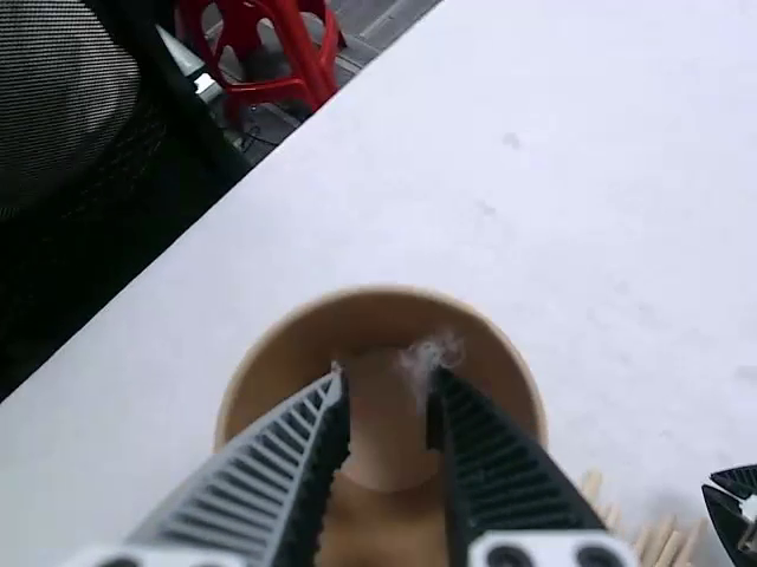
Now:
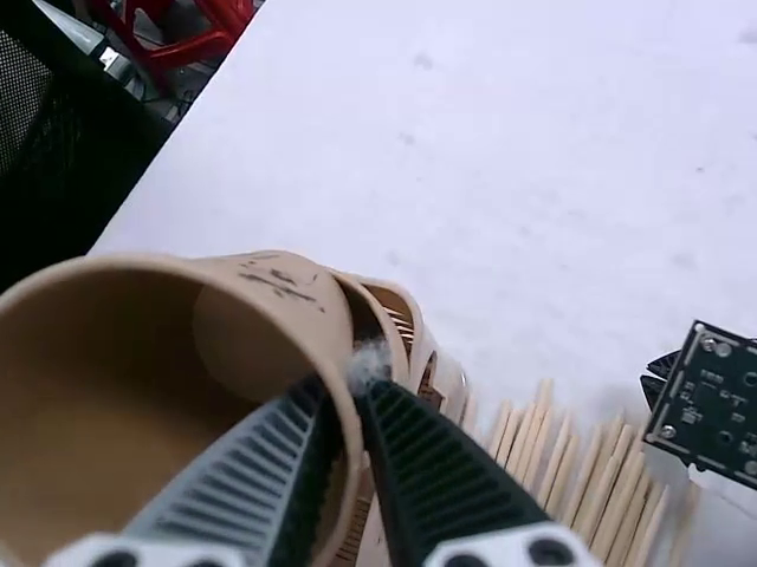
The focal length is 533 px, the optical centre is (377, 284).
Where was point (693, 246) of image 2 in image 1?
out of view
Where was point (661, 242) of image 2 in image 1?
[731, 355]
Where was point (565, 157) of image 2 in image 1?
[643, 253]
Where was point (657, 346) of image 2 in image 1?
[716, 459]
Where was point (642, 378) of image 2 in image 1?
[704, 487]
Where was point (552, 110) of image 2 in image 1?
[635, 206]
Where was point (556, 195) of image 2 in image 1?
[629, 288]
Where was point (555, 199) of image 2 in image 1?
[628, 291]
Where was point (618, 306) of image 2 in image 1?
[680, 410]
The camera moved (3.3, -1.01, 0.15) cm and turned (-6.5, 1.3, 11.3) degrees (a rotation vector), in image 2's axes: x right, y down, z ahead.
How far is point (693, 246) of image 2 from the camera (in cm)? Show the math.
Same point in image 1: out of view, so can't triangulate
Depth by eye ≈ 31.5 cm
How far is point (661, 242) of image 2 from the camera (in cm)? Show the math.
Same point in image 1: (731, 355)
Lens distortion: small
Without the rotation = (731, 355) rotated by (6.5, -1.3, -11.3) degrees = (714, 226)
Disparity in x = 714 - 661 = 53 px
Pixels from centre = 714 - 377 = 337 px
Depth = (focal length * move right - pixels from centre * move ahead) / disparity = (533 * 3.3 - 337 * 0.15) / 53 = (1758.9 - 50.55) / 53 = 1708.35 / 53 = 32.2 cm
